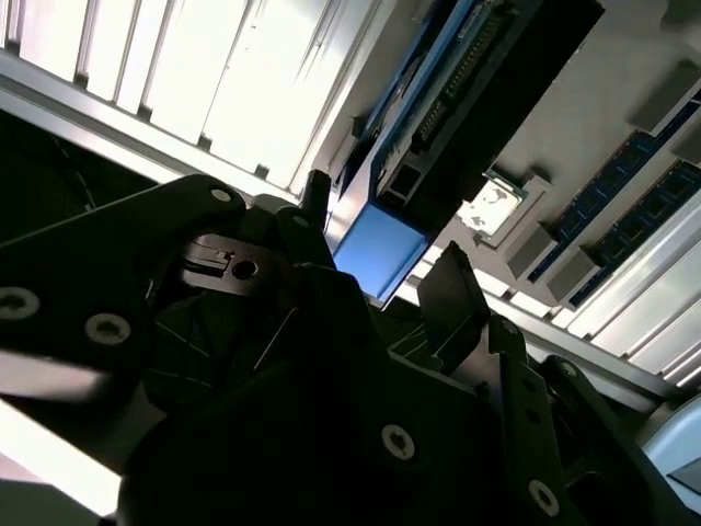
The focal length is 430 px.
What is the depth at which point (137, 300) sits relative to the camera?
69 mm

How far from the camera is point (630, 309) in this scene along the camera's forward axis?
12.80 inches

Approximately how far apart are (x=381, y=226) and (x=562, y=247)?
0.621 feet

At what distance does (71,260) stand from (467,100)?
0.095 meters

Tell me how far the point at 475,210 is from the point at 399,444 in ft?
0.735

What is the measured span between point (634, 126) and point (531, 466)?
244 millimetres

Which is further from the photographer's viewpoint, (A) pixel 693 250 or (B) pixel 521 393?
(A) pixel 693 250

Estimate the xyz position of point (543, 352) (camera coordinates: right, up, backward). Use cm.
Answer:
(15.7, -7.4, -34.7)

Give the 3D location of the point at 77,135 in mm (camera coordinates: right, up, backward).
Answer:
(-173, 80, -272)

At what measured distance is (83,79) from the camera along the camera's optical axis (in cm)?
25.8

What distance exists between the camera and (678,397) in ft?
1.204

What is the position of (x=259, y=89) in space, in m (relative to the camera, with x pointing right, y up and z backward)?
(-0.054, 0.102, -0.257)

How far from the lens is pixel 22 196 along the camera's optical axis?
1195mm

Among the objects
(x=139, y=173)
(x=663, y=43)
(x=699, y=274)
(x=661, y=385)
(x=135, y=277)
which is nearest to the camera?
(x=135, y=277)

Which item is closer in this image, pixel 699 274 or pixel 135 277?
pixel 135 277

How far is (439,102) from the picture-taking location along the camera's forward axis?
0.370 feet

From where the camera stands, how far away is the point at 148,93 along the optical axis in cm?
26.1

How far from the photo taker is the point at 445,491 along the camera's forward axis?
0.221 ft

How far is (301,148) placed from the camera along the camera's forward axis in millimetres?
274

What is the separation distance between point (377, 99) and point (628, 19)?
13.8 centimetres

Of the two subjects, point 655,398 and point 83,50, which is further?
point 655,398

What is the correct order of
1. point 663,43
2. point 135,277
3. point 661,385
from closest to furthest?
1. point 135,277
2. point 663,43
3. point 661,385

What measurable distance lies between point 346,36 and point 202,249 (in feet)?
0.627
